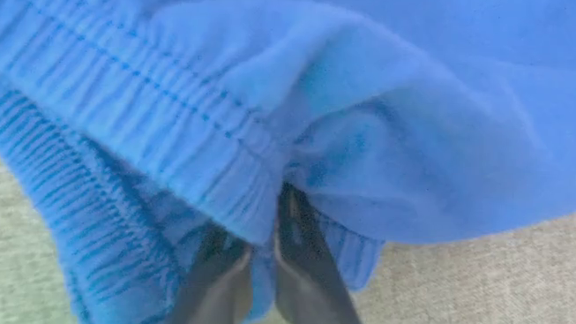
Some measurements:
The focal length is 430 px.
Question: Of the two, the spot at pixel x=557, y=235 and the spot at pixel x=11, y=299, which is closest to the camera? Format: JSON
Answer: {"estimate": "spot at pixel x=11, y=299"}

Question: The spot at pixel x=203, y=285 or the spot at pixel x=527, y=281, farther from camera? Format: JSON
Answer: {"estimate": "spot at pixel x=527, y=281"}

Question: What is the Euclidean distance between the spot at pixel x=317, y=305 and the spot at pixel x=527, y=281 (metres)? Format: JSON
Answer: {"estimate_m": 0.094}

